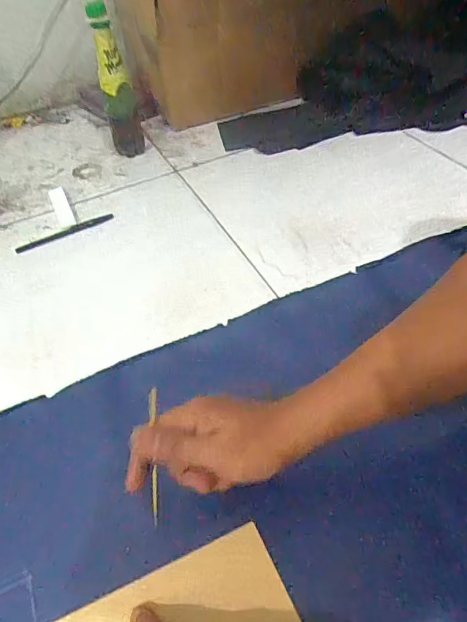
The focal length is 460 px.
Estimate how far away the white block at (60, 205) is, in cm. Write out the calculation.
Endpoints: (54, 188), (69, 227)
True span ≈ 6.6 cm
Apparent span = √((69 - 54)² + (227 - 188)²) = 42 px
Depth = focal length × true span / apparent span = 460 × 6.6 / 42 = 72.3 cm
